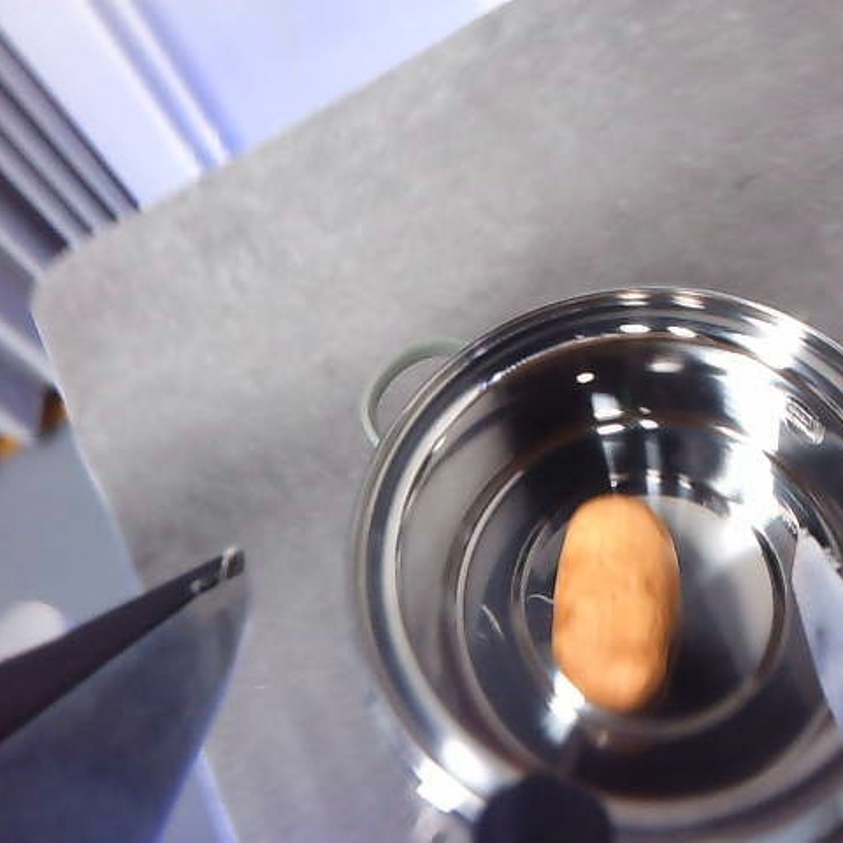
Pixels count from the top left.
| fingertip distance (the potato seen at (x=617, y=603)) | 20.8 cm. |
